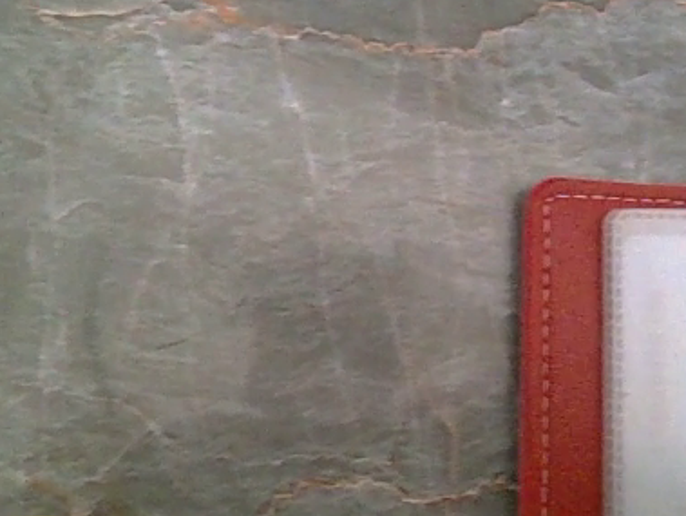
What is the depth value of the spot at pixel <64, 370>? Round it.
About 12 centimeters

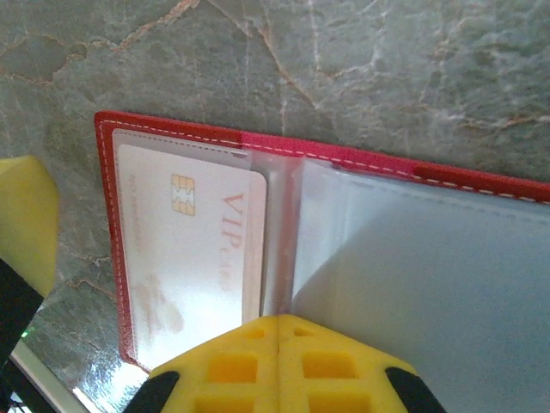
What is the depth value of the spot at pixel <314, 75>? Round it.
About 7 centimeters

